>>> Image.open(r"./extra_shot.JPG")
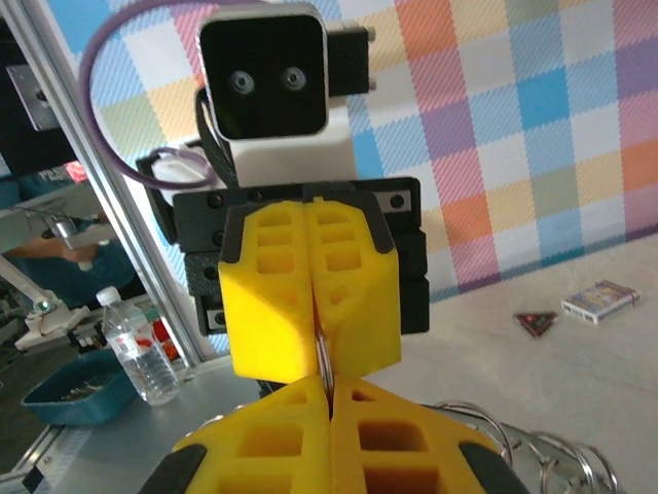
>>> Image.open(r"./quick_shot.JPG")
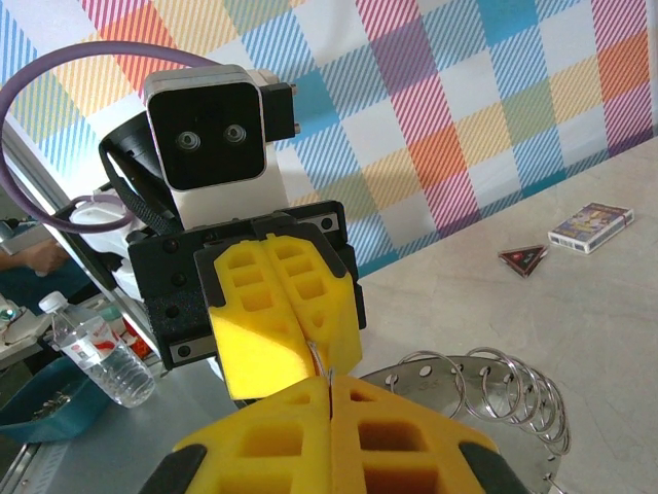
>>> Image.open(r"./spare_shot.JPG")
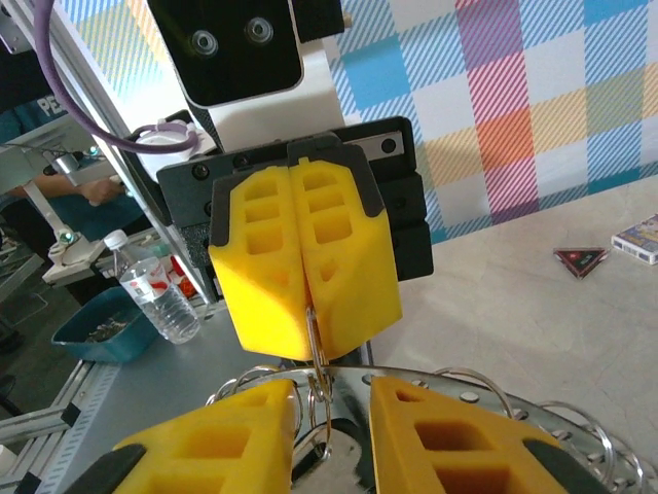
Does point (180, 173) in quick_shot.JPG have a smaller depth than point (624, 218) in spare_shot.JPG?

Yes.

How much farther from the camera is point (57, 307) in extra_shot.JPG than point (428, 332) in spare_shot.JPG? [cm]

63.5 cm.

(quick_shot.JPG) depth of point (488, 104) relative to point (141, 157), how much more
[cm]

45.6 cm.

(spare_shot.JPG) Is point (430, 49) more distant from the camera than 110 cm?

No.

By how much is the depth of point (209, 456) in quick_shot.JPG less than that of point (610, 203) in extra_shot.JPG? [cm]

72.2 cm.

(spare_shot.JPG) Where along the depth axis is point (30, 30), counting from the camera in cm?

55.8 cm.

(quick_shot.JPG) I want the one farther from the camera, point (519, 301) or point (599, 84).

Point (599, 84).

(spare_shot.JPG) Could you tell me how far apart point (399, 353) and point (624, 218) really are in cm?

39.4 cm.

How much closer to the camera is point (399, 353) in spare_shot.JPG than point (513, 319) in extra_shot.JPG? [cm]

10.5 cm.

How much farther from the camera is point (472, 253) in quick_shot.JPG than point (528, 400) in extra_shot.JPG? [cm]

13.9 cm.

